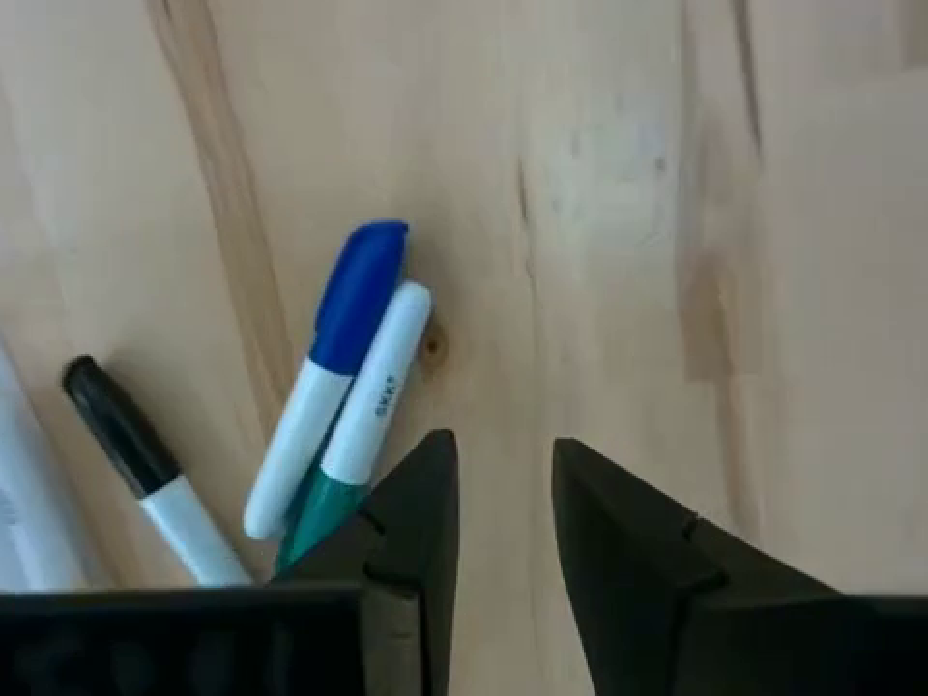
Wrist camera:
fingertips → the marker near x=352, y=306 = 5.4 centimetres
